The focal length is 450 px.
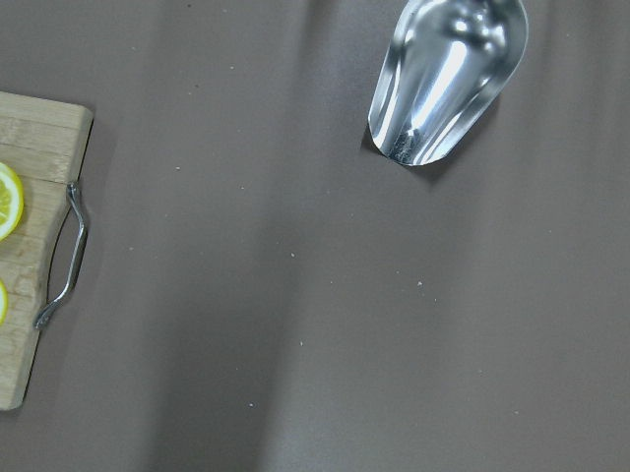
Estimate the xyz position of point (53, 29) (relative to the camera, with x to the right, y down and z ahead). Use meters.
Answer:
(-0.227, -0.177, 0.391)

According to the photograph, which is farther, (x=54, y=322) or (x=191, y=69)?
(x=191, y=69)

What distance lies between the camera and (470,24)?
36.1cm

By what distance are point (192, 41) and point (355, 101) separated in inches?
5.88

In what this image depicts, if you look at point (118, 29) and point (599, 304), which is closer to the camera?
point (599, 304)

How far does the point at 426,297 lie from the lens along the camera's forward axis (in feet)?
1.185

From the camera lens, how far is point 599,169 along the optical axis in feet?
1.223

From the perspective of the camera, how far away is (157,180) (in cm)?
37.4

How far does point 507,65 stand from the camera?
354mm

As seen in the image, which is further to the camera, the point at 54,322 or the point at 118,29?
the point at 118,29

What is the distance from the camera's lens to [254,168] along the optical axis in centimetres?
37.5

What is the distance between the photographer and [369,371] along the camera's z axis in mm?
354

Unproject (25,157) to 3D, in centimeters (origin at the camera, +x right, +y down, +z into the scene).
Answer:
(-23.1, -6.1, 36.0)

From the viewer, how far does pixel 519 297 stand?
1.183 ft

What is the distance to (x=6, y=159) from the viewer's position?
360 mm

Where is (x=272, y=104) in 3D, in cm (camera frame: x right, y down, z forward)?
(-3.7, -10.9, 38.2)

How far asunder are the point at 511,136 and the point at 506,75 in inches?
1.99

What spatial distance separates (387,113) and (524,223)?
14.2cm

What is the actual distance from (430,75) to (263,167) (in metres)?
0.154

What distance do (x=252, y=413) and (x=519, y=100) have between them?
1.095ft

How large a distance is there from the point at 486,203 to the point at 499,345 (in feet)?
0.373
